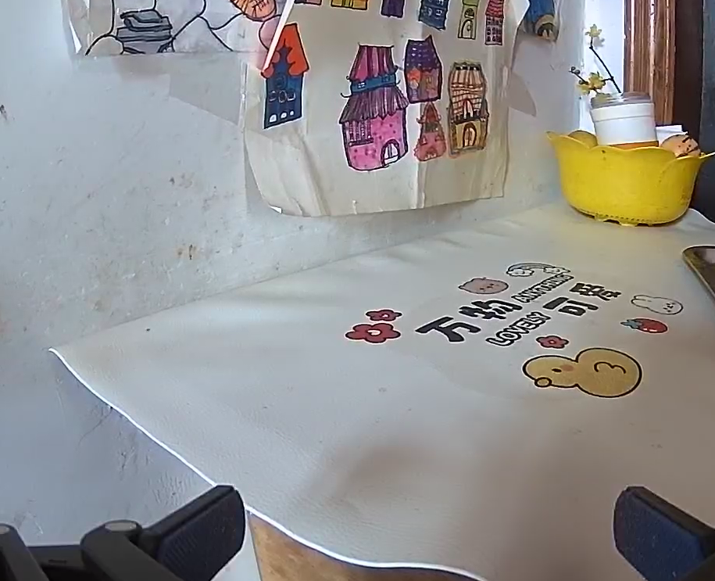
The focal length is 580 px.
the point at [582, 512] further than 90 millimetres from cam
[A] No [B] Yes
[B] Yes

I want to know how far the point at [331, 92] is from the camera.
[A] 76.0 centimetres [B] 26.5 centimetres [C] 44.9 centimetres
[C] 44.9 centimetres

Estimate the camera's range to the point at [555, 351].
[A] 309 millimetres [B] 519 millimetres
[A] 309 millimetres

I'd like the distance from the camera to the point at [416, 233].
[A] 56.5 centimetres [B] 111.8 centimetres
[A] 56.5 centimetres

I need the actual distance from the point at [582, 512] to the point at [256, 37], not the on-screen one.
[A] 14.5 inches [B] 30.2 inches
[A] 14.5 inches

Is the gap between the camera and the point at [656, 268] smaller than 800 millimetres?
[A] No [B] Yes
[B] Yes

